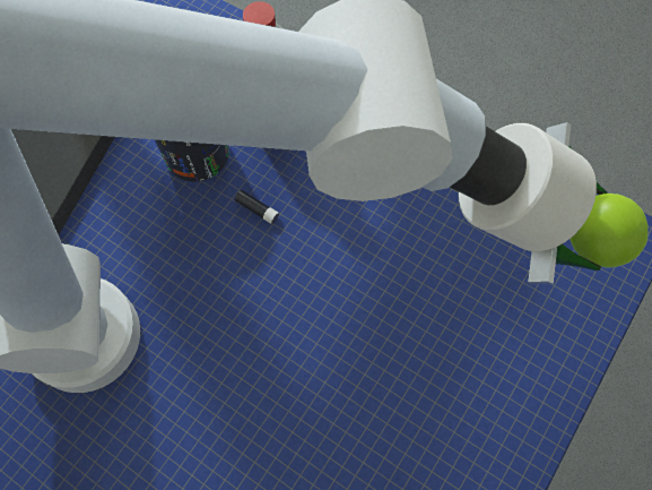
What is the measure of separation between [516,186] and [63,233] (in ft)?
1.59

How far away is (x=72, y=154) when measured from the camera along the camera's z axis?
0.70 m

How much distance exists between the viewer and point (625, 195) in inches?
68.23

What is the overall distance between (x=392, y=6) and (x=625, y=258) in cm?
28.5

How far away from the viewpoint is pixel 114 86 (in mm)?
281

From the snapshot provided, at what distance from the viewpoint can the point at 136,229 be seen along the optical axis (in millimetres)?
694

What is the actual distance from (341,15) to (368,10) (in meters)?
0.02

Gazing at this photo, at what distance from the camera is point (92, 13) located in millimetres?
276

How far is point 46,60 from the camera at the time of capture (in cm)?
26.2

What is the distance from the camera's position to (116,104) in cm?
28.7

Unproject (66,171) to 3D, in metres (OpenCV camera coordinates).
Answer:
(-0.283, -0.080, 0.693)

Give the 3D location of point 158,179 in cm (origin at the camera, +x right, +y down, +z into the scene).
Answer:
(-18.8, -7.4, 71.8)

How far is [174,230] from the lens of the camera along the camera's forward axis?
69.3cm

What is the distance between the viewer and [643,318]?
160.0 centimetres

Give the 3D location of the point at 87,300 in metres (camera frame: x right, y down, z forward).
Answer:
(-0.206, 0.048, 0.548)

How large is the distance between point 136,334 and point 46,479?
15.5cm
